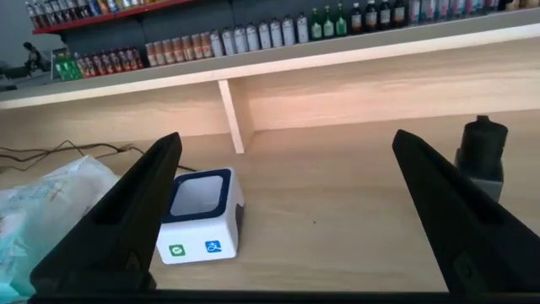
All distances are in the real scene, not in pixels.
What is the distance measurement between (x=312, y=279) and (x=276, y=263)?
0.052 metres

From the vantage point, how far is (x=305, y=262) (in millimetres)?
361

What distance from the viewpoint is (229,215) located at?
0.365 m

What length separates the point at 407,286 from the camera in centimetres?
31.3

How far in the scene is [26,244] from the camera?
38.3 cm

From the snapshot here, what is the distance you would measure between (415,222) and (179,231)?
0.332 m

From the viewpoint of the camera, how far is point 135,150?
69.6 centimetres

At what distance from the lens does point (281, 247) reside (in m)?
0.389

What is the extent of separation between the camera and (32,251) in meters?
0.388

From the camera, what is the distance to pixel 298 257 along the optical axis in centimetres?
37.0

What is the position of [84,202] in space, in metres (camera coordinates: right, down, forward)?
(-0.325, 0.088, 0.482)

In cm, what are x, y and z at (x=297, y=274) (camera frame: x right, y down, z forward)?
(3.5, 15.4, 34.5)

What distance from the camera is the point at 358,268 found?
34.3 centimetres

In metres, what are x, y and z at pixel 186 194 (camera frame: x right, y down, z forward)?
(-0.121, 0.061, 0.399)

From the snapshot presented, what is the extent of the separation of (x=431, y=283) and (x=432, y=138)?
295 millimetres
